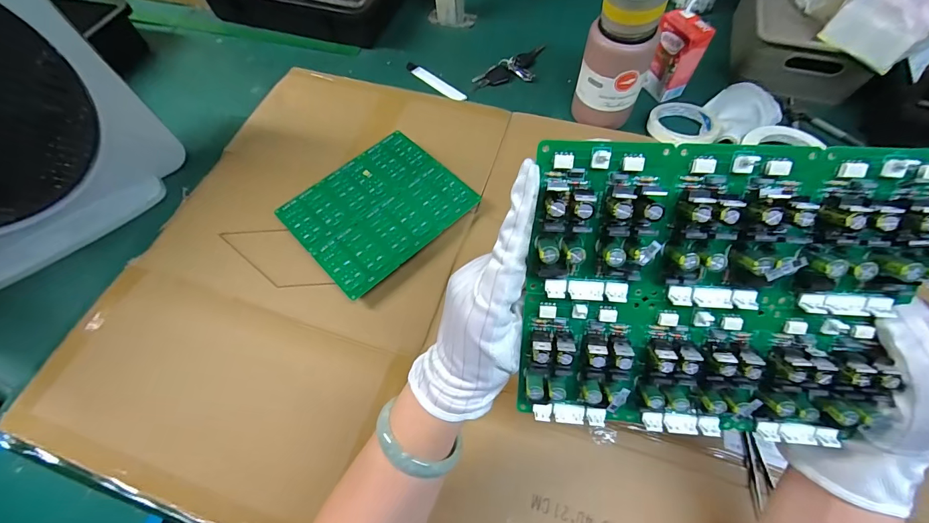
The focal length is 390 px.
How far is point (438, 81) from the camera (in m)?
0.675
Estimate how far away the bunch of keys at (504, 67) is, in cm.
68.1
